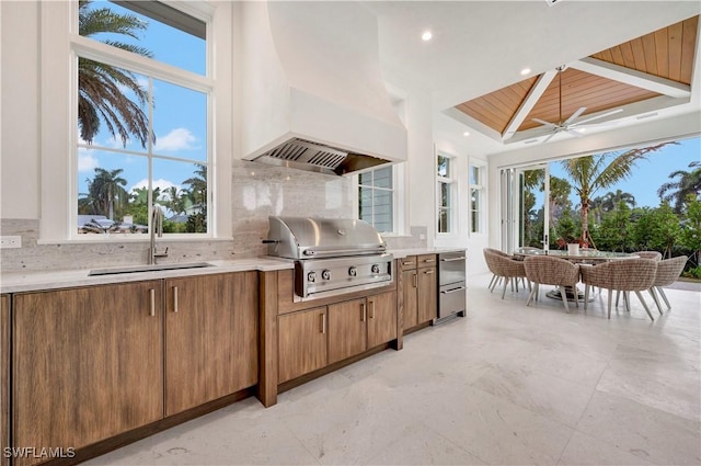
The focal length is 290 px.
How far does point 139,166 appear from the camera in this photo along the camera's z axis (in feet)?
7.14

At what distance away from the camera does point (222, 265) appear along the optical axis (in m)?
1.93

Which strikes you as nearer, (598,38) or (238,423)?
(238,423)

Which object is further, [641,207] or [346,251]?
[641,207]

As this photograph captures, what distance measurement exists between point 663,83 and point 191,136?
6.46 meters

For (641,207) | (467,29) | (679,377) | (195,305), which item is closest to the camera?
(195,305)

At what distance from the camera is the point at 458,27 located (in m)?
2.96

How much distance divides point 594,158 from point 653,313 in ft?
16.4

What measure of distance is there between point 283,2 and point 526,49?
282 centimetres

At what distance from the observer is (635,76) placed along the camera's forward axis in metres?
4.32

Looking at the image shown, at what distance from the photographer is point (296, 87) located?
6.40 feet

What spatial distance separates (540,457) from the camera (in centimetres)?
147

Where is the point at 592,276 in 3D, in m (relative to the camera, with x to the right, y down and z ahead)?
(3.21, 0.58, 3.86)

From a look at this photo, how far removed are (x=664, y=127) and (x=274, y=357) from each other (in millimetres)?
7521

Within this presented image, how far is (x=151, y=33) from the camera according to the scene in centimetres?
227

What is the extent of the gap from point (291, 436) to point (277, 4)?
116 inches

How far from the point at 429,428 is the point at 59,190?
269 cm

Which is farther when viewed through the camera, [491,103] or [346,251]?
[491,103]

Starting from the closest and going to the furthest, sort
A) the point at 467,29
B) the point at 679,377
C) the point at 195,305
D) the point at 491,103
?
the point at 195,305 < the point at 679,377 < the point at 467,29 < the point at 491,103

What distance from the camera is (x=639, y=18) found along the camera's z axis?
9.32ft

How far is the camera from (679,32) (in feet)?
11.5

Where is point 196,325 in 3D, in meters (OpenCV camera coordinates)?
(-0.93, 0.55, 1.75)

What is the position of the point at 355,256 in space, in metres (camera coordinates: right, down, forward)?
(0.04, 0.19, 2.43)
